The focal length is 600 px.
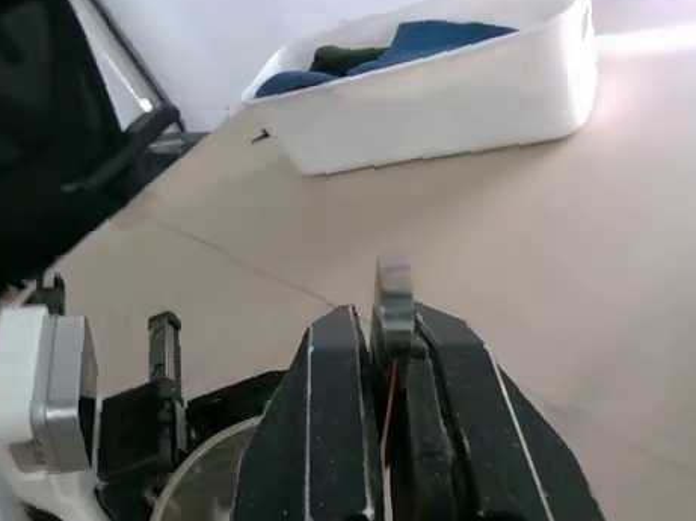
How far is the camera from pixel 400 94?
41.7 cm

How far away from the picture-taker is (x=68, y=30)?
3.075 ft

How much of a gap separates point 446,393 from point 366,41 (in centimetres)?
47.8

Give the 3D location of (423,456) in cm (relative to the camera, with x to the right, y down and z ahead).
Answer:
(0.8, 2.0, 6.2)

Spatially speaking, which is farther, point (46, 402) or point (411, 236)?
point (411, 236)

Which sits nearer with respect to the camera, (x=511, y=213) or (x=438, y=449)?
(x=438, y=449)

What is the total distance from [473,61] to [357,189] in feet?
0.491

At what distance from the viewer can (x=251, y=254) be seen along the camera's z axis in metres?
0.492

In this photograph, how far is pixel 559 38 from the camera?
1.180 ft

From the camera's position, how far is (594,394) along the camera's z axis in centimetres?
27.4

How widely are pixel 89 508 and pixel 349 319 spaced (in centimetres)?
17.4

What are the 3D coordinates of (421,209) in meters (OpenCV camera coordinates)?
(0.053, -0.037, 0.435)

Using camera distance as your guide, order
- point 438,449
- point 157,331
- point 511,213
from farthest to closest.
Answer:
point 511,213
point 157,331
point 438,449

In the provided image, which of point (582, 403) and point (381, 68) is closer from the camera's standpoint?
point (582, 403)

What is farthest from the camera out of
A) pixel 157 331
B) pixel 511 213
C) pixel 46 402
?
pixel 511 213

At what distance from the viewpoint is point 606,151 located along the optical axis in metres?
0.398

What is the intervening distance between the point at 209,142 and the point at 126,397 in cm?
55.4

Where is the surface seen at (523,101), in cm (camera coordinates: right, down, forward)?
(11.3, -10.3, 39.8)

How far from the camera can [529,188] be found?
1.321 ft

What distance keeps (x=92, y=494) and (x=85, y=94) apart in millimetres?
914

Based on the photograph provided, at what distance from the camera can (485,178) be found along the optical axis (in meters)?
0.429

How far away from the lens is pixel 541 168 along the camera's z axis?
0.412 metres
